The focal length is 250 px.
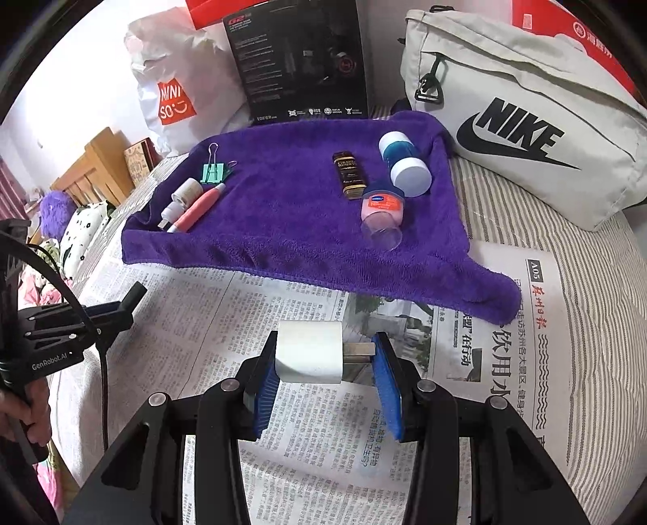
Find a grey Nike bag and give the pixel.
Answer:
(525, 113)

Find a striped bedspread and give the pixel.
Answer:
[566, 225]

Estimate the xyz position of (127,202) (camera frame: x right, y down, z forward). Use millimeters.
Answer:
(-385, -138, 343)

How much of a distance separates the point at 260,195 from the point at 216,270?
3.71 inches

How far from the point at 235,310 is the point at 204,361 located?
0.154 ft

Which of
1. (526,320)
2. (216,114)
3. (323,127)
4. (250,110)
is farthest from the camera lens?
(250,110)

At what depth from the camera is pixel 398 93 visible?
0.345 metres

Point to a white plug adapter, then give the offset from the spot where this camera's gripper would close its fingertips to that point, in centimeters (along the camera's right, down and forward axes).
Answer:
(309, 352), offset (-0.9, -0.5, -3.2)

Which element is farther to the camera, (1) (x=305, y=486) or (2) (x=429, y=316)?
(2) (x=429, y=316)

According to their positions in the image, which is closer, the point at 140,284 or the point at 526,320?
the point at 526,320

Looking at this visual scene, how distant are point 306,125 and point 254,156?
3.22 inches

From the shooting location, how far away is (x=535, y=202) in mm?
199

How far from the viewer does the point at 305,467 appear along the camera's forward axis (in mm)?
109

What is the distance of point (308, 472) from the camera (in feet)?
0.348

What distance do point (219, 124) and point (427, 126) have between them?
1.135 feet

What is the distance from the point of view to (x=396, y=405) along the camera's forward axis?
70mm

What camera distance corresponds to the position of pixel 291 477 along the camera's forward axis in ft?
0.342

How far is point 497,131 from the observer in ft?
0.597

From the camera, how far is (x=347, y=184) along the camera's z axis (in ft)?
0.722

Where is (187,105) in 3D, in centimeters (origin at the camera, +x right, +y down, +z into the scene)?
(-23.1, -27.5, 28.4)
